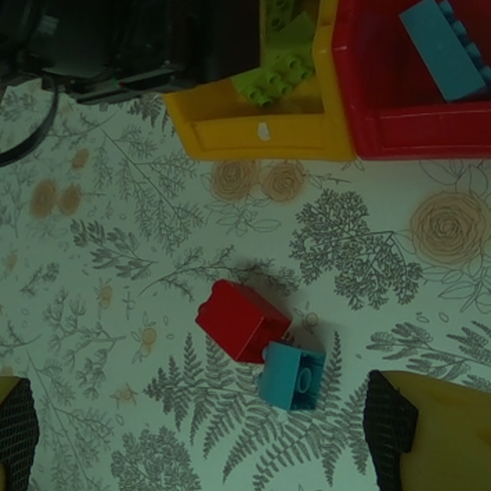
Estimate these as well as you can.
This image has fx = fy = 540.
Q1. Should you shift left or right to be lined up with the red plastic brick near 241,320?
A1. right

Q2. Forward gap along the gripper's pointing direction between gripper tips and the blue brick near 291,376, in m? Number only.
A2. 0.142

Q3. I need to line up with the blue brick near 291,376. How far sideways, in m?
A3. right: 0.050

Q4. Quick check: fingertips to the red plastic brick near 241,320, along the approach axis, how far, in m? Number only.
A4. 0.177

